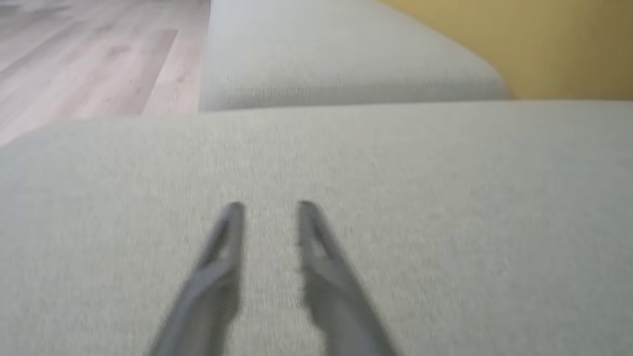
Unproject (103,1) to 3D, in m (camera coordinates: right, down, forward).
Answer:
(-1.758, -1.469, 2.858)

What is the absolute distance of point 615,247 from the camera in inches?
10.74

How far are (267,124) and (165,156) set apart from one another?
0.118 meters

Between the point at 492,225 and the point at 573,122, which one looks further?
the point at 573,122

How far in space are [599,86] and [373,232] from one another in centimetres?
62.2

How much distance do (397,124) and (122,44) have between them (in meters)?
1.973

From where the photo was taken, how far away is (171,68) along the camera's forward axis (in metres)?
1.612

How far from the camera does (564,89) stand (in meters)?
0.684

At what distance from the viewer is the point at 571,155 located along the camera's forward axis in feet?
1.218

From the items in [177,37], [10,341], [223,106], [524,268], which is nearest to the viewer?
[10,341]

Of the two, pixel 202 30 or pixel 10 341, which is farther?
pixel 202 30

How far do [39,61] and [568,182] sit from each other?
82.09 inches

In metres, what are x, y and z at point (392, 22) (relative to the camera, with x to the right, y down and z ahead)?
(0.176, -0.365, 0.897)

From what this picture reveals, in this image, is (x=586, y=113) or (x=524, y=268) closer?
(x=524, y=268)

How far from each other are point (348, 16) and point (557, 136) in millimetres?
632

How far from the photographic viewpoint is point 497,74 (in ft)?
2.429

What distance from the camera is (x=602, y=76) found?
2.161 feet

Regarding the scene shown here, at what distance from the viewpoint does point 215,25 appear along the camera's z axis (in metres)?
0.937

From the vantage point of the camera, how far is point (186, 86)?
1.442 metres

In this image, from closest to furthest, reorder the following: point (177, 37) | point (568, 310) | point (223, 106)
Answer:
point (568, 310), point (223, 106), point (177, 37)

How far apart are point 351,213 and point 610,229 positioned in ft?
0.612

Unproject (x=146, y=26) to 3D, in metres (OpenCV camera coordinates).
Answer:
(-1.079, -0.973, 2.245)

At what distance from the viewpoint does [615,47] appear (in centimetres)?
63.2
